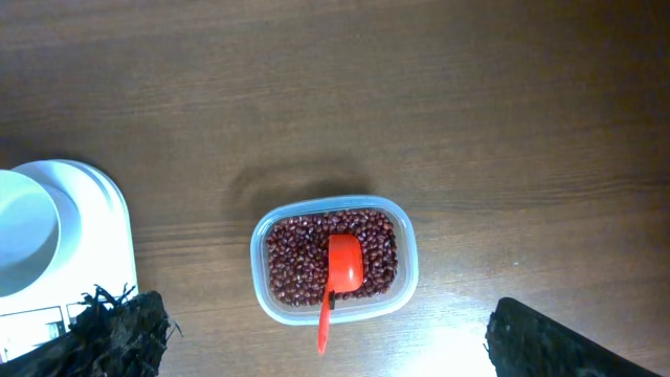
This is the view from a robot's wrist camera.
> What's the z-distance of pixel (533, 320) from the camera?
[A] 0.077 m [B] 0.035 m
[A] 0.077 m
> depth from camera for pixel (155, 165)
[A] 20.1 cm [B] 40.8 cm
[B] 40.8 cm
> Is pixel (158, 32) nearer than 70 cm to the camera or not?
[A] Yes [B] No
[A] Yes
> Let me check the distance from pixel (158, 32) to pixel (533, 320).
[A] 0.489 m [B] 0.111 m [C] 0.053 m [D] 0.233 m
[A] 0.489 m
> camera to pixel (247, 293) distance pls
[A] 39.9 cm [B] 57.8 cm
[A] 39.9 cm
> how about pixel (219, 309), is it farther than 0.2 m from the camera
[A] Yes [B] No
[A] Yes
